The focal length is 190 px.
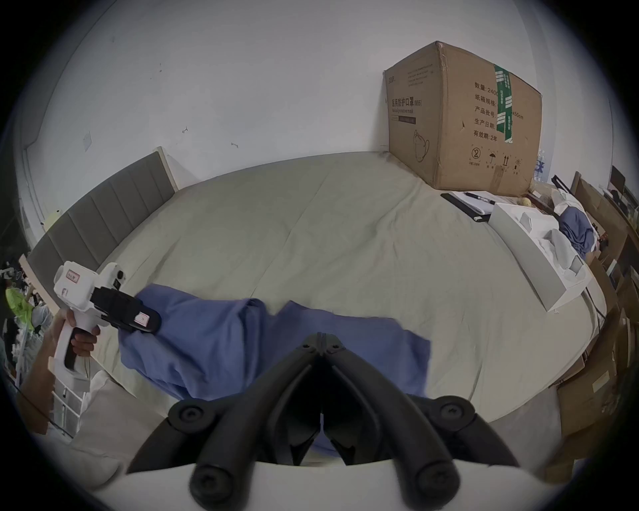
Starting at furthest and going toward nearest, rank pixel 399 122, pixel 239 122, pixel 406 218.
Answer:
1. pixel 239 122
2. pixel 399 122
3. pixel 406 218

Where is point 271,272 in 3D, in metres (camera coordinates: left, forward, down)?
(0.085, 0.329, 0.030)

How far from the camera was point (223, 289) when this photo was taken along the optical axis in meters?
0.312

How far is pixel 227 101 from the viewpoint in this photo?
787mm

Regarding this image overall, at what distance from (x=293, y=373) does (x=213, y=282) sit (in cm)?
32.6

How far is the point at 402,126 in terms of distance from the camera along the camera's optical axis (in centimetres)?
68.2

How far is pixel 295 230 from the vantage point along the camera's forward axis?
41.7 cm

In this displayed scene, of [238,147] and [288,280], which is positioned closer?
[288,280]

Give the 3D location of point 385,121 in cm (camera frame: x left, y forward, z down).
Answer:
(-38.5, 87.1, -77.5)

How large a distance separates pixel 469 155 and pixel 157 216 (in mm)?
1381

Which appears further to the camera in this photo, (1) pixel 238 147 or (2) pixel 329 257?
(1) pixel 238 147

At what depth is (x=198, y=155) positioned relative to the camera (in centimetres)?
100.1

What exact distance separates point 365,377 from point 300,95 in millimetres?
1191

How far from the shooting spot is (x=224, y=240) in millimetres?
436

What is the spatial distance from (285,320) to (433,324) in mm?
203

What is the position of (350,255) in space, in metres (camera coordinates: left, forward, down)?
(-0.056, 0.336, -0.001)

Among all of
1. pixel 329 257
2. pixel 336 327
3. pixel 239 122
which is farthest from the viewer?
pixel 239 122

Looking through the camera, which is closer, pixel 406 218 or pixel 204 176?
pixel 406 218

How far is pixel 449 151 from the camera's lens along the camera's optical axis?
0.440 m

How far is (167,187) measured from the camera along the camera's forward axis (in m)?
1.013

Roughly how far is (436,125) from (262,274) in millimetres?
645

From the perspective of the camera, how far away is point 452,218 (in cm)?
38.7

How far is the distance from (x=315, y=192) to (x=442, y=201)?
38.5 cm
